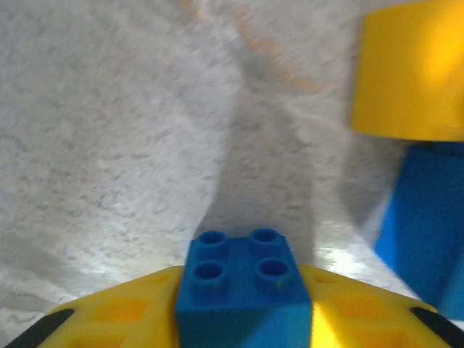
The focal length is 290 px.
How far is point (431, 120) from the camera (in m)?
0.068
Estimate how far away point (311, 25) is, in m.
0.077
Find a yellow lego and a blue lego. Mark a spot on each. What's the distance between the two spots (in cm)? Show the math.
Yellow lego: at (413, 72), depth ≈ 6.8 cm
Blue lego: at (243, 279), depth ≈ 7.5 cm
Gap across the image ≈ 6.6 cm
Depth gap = 7.5 − 6.8 = 0.7 cm
Total distance = √(gap across the image² + depth gap²) = √(6.6² + 0.7²) = 6.6 cm
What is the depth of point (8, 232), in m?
0.090
